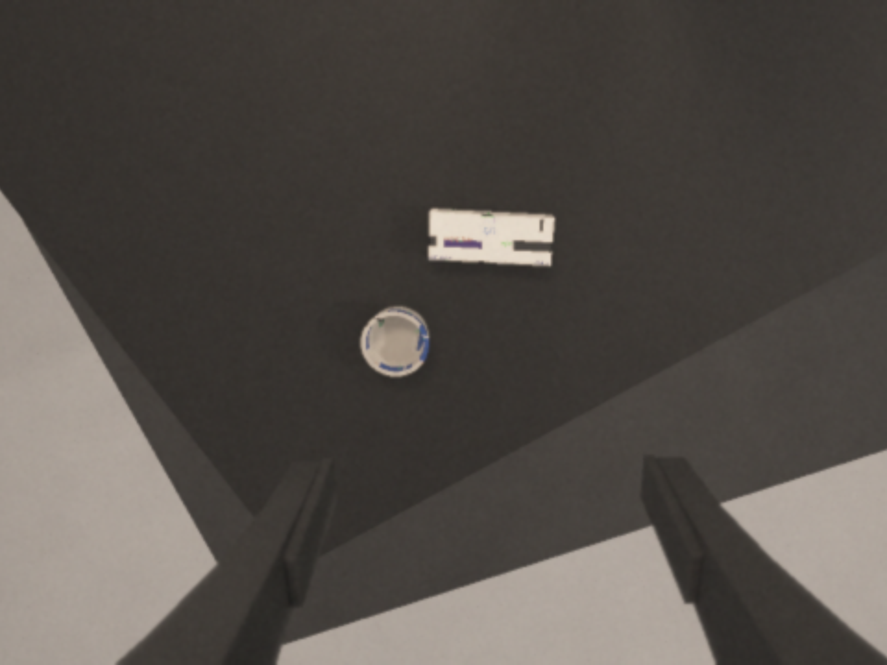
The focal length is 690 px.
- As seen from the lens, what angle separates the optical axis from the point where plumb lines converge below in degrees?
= 17
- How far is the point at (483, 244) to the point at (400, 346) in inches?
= 3
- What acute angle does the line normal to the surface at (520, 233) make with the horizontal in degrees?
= 90
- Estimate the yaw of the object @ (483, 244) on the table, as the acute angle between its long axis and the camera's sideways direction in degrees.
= 2
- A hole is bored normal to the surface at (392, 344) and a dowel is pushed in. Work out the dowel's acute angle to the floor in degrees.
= 90
